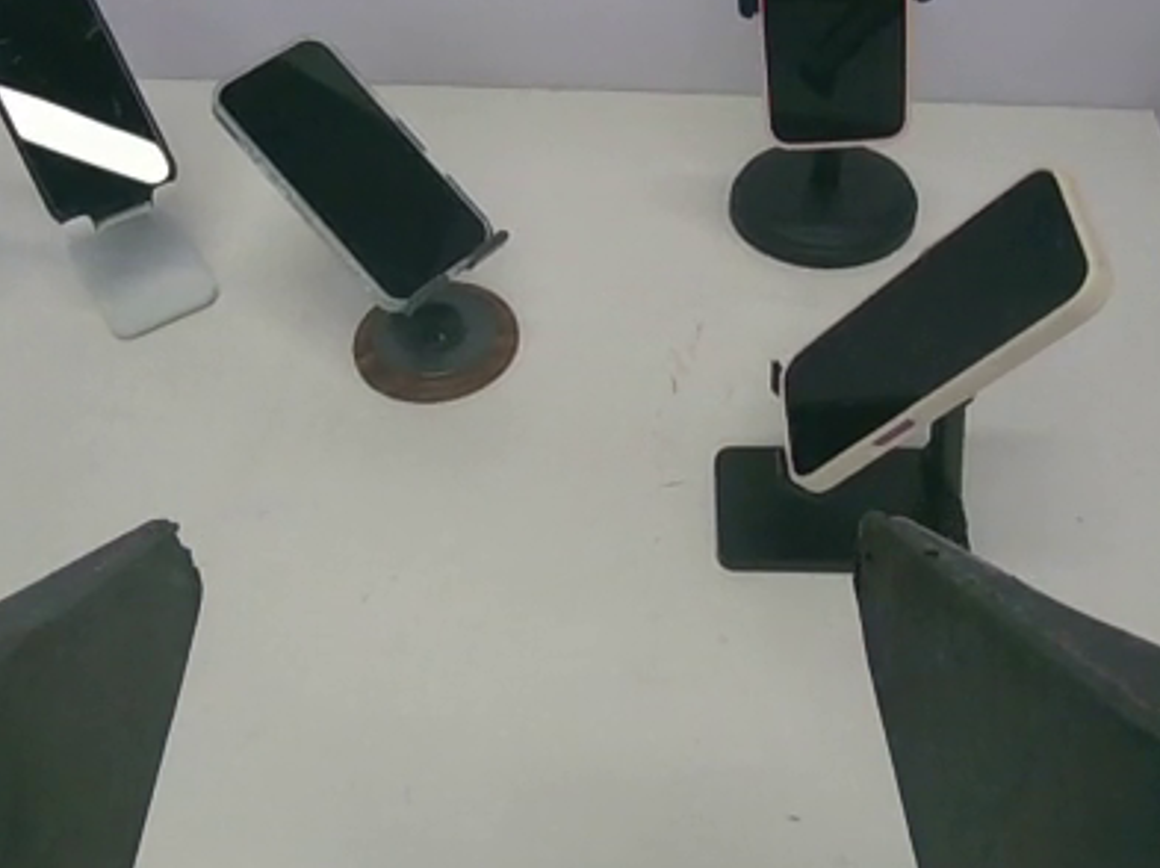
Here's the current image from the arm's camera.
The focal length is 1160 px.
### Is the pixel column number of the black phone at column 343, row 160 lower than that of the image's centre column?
yes

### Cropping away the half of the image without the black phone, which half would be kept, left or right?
left

